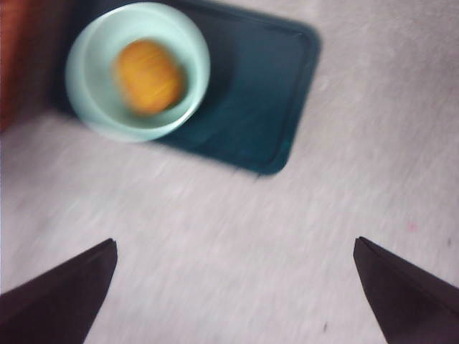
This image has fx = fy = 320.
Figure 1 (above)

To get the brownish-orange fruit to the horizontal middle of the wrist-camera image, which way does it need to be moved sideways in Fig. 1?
Right

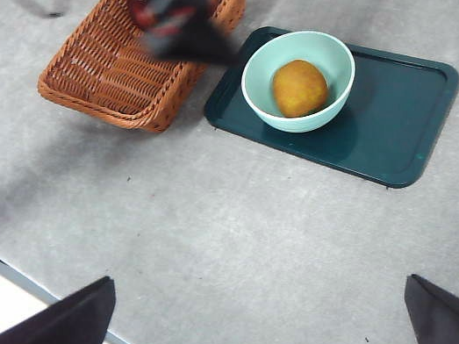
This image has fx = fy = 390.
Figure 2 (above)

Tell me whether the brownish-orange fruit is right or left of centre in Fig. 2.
Right

